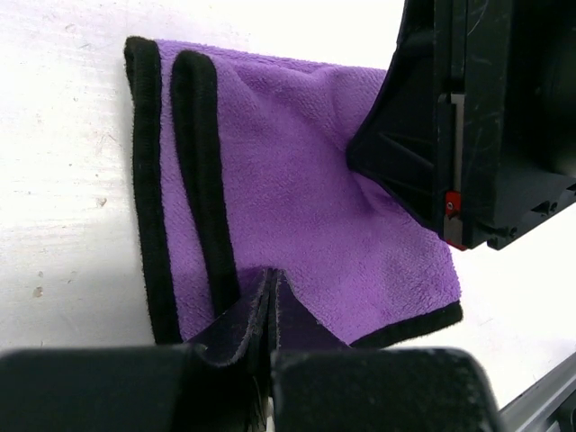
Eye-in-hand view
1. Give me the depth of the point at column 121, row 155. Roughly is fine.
Somewhere near 14cm.
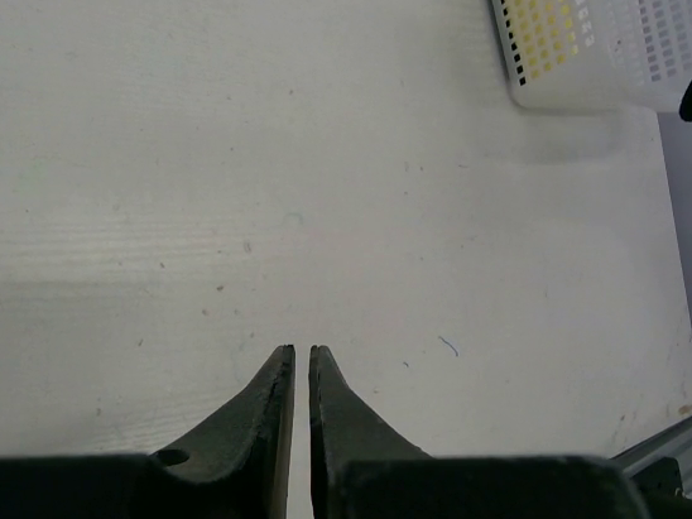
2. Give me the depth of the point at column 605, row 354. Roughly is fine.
Somewhere near 49cm.
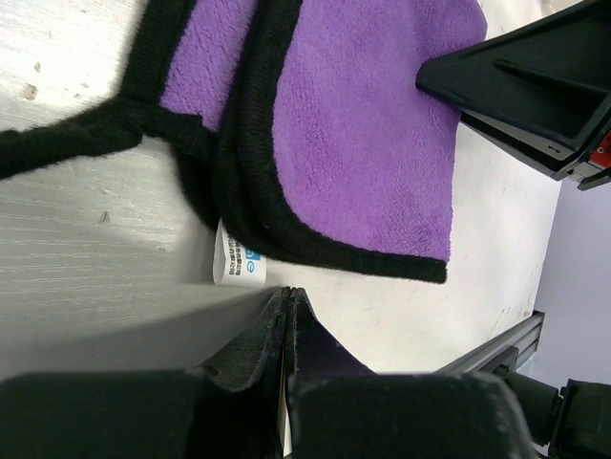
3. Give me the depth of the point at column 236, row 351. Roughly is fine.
Somewhere near 9cm.
